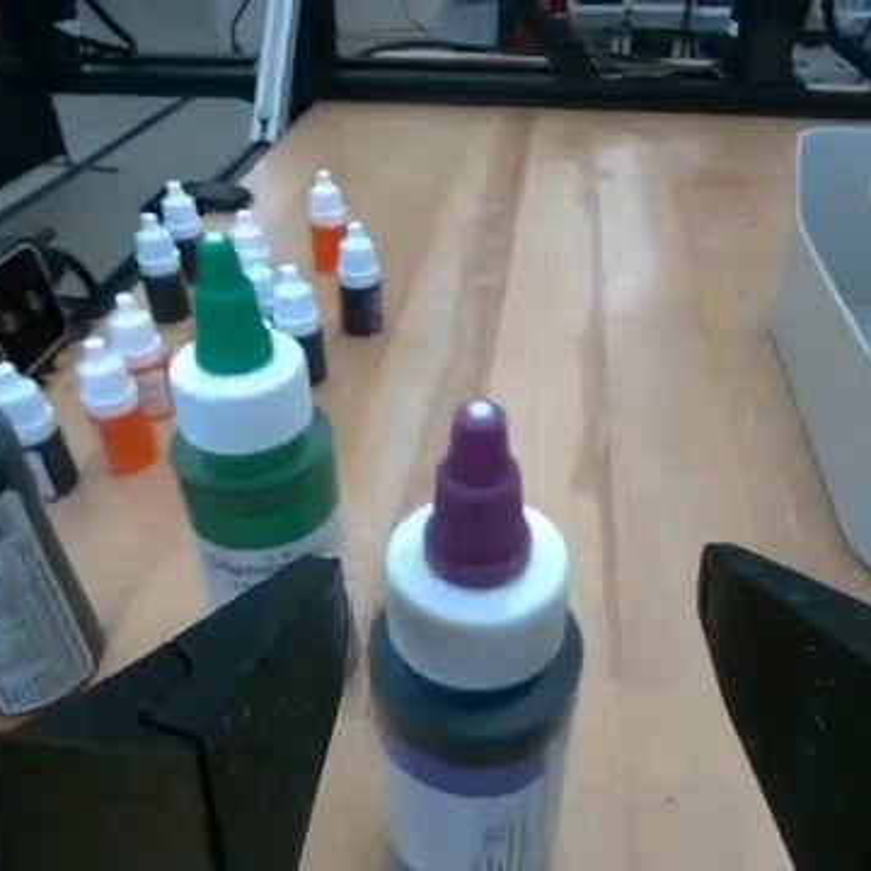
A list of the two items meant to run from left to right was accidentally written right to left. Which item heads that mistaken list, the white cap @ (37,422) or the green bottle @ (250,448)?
The green bottle.
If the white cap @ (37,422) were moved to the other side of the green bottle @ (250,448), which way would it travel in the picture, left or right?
Right.
